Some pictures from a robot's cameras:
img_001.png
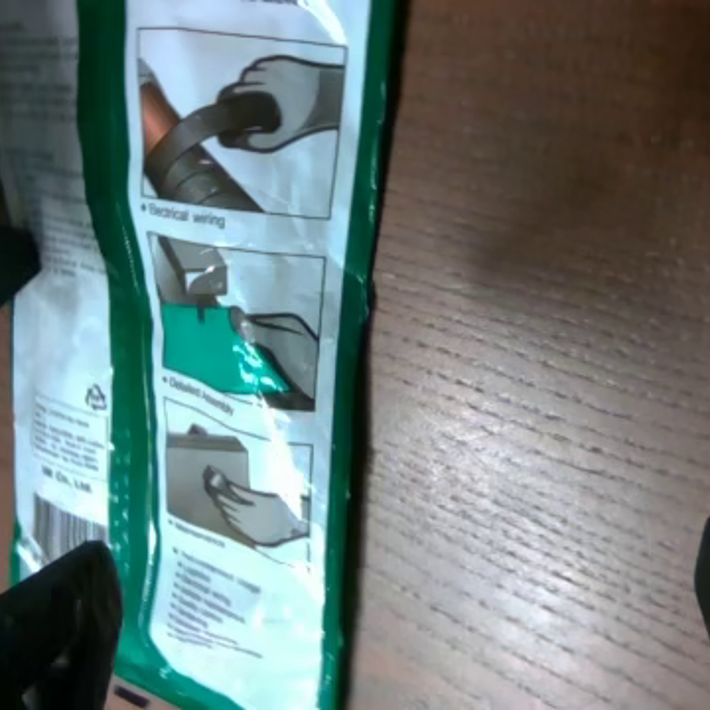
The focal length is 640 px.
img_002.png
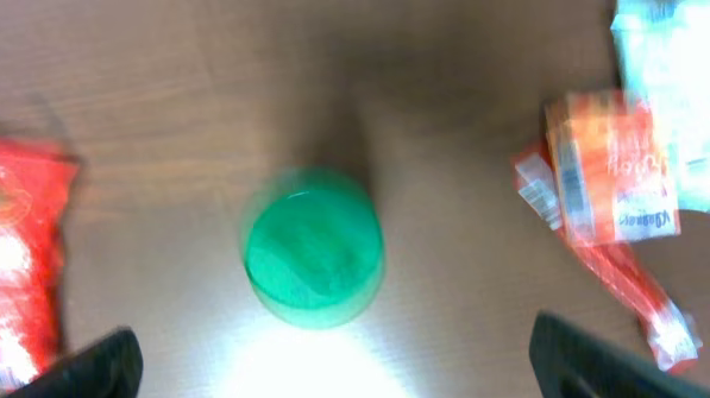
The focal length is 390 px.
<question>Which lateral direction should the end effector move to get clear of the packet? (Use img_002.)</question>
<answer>left</answer>
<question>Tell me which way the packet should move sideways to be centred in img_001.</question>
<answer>right</answer>
